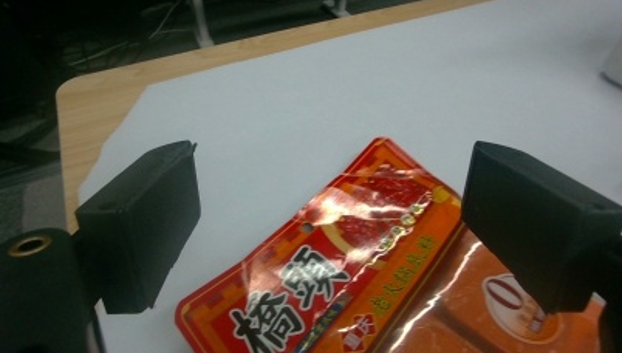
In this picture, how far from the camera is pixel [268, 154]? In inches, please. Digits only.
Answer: 10.3
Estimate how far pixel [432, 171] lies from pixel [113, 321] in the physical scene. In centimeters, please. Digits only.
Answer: 22.8
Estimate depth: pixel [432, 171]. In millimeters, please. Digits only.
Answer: 257
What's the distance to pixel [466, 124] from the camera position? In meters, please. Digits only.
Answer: 0.294
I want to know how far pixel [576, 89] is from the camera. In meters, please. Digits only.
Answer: 0.336
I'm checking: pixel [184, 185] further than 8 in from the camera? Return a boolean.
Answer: false
